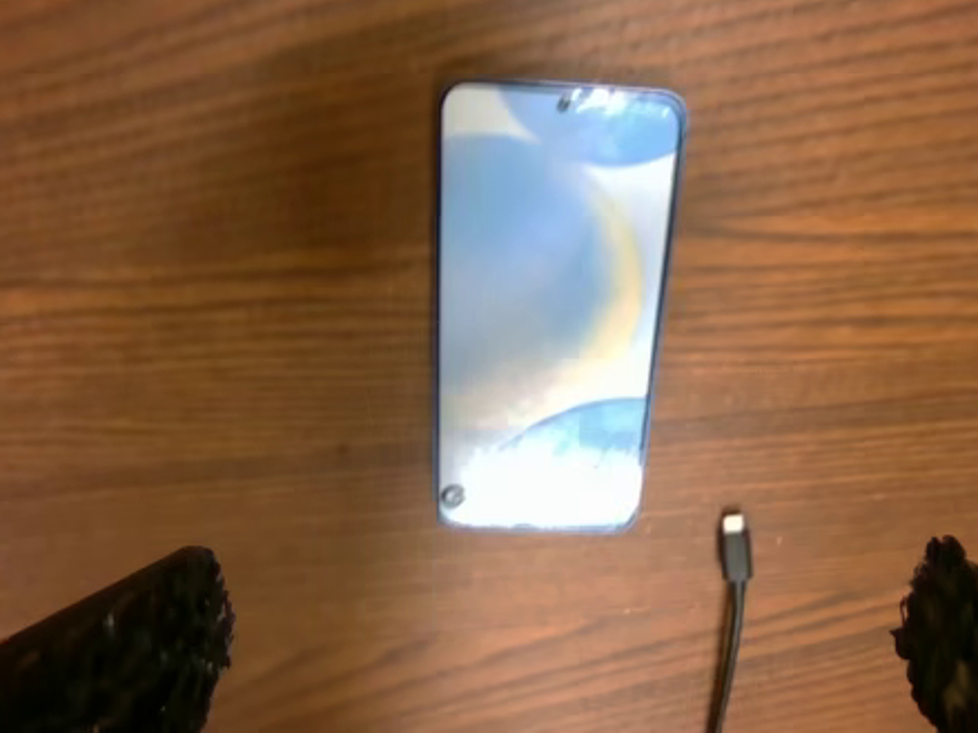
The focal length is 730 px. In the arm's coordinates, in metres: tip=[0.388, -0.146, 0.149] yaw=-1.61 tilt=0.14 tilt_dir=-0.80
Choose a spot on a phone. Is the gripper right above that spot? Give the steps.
Phone: pixel (562, 152)
Going straight down, the gripper lands at: (535, 278)
Error right in the image ~ 0.008 m
Error up in the image ~ 0.040 m
Image right, in the arm's axes = (cos(yaw), sin(yaw)) = (cos(-1.61), sin(-1.61)) = (-0.039, -0.999)
Image up, in the arm's axes = (-sin(yaw), cos(yaw)) = (0.999, -0.039)
Move = error right * image right + error up * image up = 0.008 * (-0.039, -0.999) + 0.040 * (0.999, -0.039) = (0.040, -0.010) m
New position = tip + move = (0.388, -0.146) + (0.040, -0.010) = (0.428, -0.156) m
Distance to move = sqrt(0.040**2 + (-0.010)**2) = 0.041 m
Lined up (within 0.02 m)? 0.041 >= 0.02, so no
